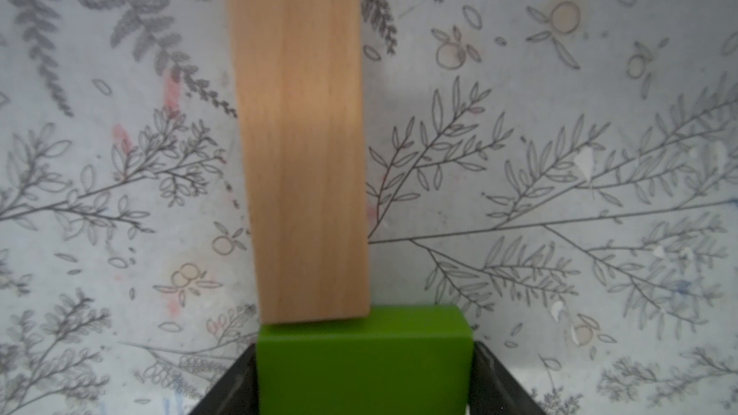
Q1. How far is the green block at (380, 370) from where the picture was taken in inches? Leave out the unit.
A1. 3.3

